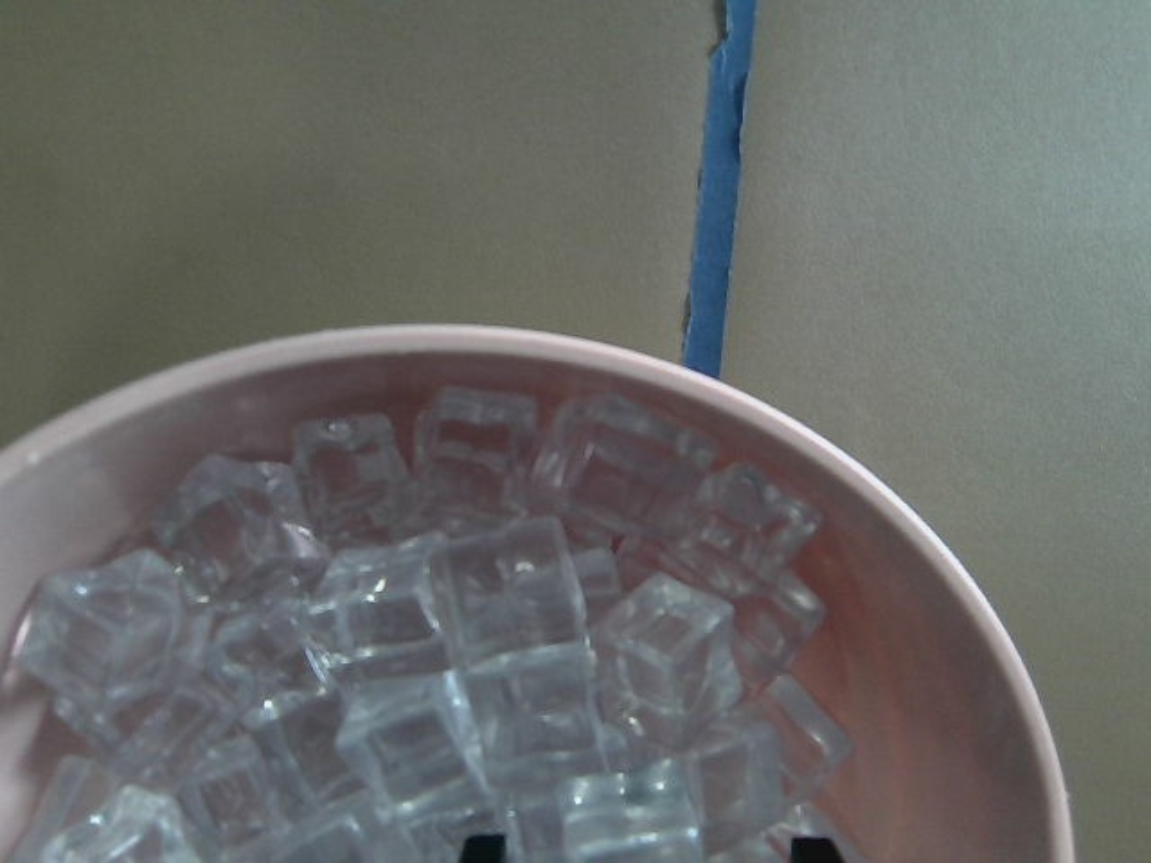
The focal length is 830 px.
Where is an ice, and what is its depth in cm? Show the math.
Location: (669, 675)
Edges: (656, 575), (678, 745)
Apparent span = √((678 - 656)² + (745 - 575)²) = 171 px
Actual span ≈ 3.4 cm
Depth = focal length · actual span / apparent span = 830 · 3.4 / 171 = 16.5 cm
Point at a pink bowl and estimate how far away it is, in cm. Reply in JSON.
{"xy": [954, 777], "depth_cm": 15.2}
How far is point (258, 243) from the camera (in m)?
0.199
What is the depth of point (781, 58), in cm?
20.6
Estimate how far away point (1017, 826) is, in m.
0.138
